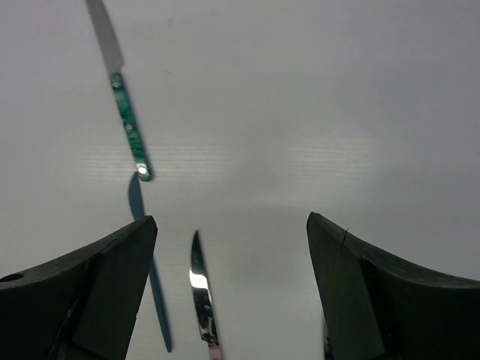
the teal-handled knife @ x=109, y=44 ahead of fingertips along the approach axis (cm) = 22.4
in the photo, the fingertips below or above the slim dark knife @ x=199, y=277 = above
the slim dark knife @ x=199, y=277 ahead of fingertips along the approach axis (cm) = 3.8
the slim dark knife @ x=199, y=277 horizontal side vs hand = left
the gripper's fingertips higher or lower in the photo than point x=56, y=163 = lower
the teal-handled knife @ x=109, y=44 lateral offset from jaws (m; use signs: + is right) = -0.131
